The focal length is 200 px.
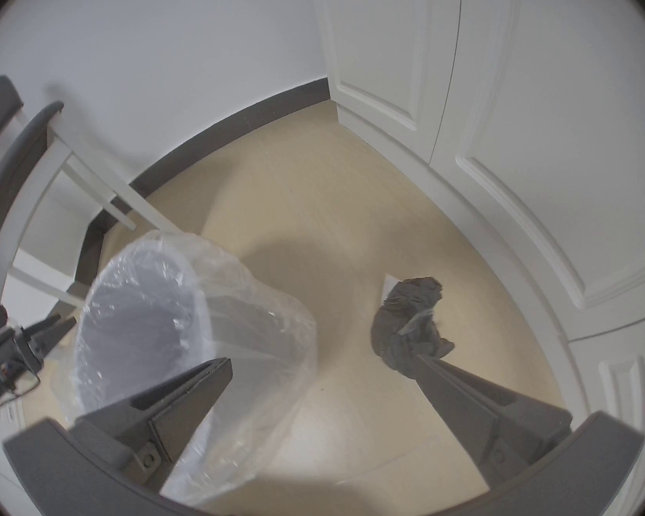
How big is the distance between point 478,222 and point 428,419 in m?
0.35

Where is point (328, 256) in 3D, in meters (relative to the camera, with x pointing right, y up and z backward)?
(0.011, 0.003, -0.392)

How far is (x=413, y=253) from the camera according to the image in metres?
0.37

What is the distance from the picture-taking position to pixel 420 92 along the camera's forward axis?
0.25m

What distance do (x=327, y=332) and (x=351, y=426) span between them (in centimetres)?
16.2

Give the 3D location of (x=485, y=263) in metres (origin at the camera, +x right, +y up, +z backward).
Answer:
(0.324, -0.009, -0.332)

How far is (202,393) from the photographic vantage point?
61 mm

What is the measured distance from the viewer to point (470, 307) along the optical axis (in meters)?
0.30

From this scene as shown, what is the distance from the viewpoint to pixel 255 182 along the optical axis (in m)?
0.52

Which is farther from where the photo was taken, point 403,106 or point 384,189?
point 384,189

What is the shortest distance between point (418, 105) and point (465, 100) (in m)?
0.10

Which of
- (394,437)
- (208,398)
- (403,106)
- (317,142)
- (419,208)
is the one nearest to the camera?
(208,398)

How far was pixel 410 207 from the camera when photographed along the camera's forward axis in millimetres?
413

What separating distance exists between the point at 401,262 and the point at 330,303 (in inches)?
5.99

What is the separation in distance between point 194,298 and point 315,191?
0.40 meters

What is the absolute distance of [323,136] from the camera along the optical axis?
0.57 m

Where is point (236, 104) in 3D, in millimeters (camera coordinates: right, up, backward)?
(-297, 537, -559)

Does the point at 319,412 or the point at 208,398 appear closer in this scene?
the point at 208,398

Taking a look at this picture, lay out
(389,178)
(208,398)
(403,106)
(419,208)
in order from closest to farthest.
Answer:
(208,398) < (403,106) < (419,208) < (389,178)

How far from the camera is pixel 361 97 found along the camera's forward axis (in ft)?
1.30

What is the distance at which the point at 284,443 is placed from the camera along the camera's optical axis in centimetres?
25.4

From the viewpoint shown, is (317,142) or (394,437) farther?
(317,142)

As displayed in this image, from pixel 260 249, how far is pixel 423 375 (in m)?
0.40
